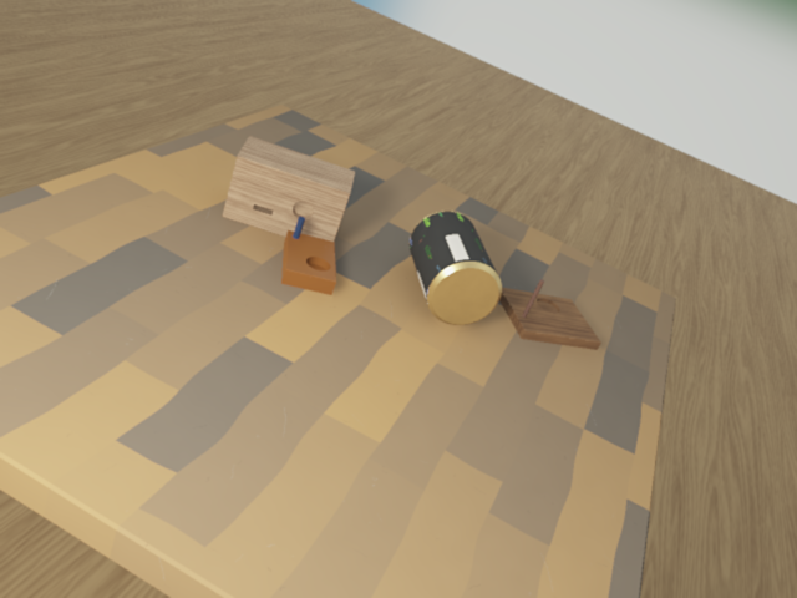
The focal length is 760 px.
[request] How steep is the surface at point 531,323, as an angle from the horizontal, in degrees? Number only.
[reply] 1
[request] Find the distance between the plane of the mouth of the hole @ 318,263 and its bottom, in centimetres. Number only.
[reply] 0.8
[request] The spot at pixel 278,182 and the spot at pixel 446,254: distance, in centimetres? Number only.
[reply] 18.3
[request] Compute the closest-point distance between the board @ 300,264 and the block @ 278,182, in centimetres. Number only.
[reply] 0.7
